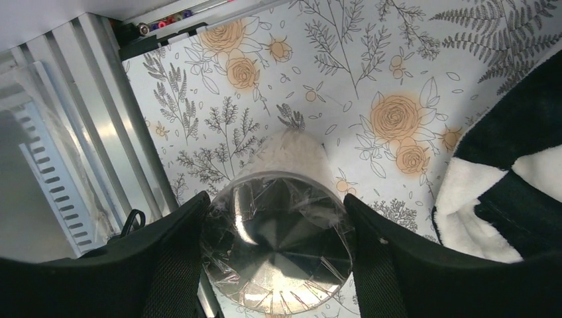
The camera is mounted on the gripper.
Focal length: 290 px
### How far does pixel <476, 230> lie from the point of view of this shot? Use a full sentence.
Pixel <476, 230> is at a depth of 25.3 cm.

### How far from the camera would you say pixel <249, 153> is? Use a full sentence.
Pixel <249, 153> has a depth from the camera of 27.3 cm.

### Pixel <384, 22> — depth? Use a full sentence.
The distance between the lens and pixel <384, 22> is 23.2 cm.

